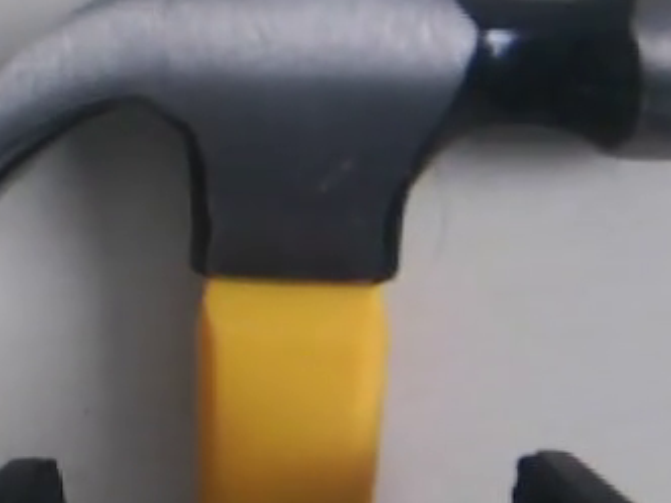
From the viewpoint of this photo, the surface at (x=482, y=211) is 14.5 cm away.
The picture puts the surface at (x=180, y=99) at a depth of 11.8 cm.
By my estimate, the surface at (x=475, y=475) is 15.1 cm from the camera.
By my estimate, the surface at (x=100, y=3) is 11.7 cm from the camera.
